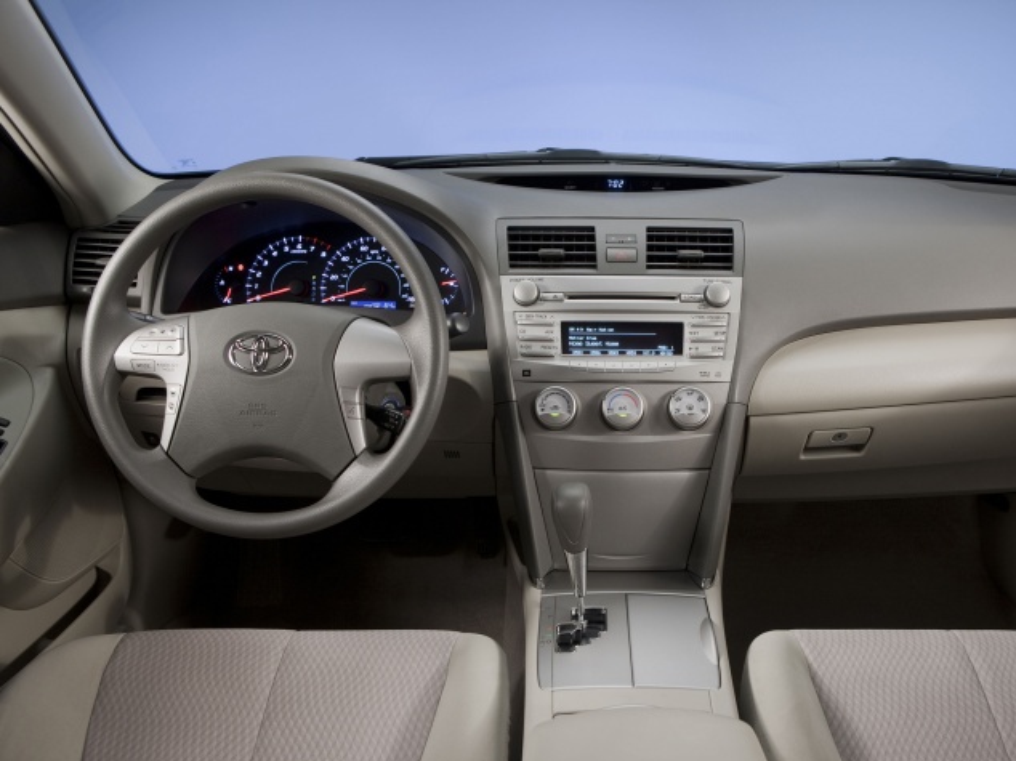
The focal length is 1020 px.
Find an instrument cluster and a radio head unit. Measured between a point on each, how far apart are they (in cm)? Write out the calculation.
Instrument cluster: pixel (319, 273), depth ≈ 120.8 cm
Radio head unit: pixel (622, 327), depth ≈ 115.9 cm
Offset across the image ≈ 36.6 cm
Depth offset = 120.8 − 115.9 = 4.9 cm
Total distance = √(offset across the image² + depth offset²) = √(36.6² + 4.9²) = 36.9 cm
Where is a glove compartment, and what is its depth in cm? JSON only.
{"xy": [947, 407], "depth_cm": 123.4}
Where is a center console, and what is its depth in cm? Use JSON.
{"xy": [622, 374], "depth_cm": 115.4}
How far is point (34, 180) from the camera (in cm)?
116.8
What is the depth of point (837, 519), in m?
1.660
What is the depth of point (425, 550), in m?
1.585
